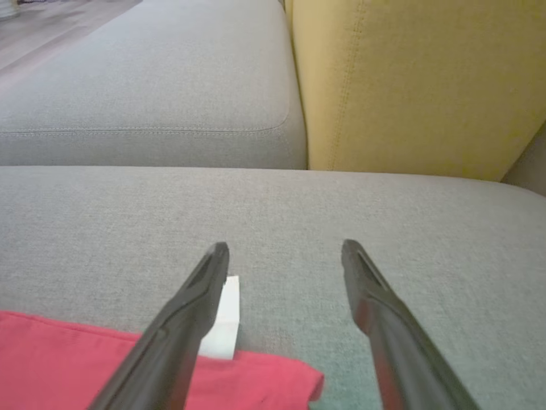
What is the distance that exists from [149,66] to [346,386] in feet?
1.90

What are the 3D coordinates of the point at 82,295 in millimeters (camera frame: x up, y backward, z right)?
(-59, -180, -125)

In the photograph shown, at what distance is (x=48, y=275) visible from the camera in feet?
0.63

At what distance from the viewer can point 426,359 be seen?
0.195ft

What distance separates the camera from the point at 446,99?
1.091 feet

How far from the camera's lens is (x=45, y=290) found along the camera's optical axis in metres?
0.18

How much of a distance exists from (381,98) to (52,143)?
48.0 cm

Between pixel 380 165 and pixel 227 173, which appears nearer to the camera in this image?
pixel 227 173

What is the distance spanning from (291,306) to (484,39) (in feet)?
1.10

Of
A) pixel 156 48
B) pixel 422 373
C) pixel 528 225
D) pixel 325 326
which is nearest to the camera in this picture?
pixel 422 373

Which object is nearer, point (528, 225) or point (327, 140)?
point (528, 225)

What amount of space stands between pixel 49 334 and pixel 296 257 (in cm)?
16.2

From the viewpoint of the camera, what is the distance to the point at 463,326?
172mm

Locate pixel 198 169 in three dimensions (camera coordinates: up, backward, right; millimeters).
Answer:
(40, -327, -85)

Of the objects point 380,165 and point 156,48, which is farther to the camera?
point 156,48

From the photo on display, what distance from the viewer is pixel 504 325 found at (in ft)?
0.57

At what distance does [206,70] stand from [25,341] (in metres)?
0.49

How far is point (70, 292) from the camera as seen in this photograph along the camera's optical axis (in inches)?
7.15

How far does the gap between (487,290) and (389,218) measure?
0.09 metres

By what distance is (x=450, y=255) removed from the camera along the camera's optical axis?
0.716 ft

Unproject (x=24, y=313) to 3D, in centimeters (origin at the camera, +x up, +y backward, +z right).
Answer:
(-6.8, -17.0, -15.6)

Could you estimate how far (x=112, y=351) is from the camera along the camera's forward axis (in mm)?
151

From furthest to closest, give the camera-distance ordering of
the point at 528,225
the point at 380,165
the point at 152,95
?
1. the point at 152,95
2. the point at 380,165
3. the point at 528,225
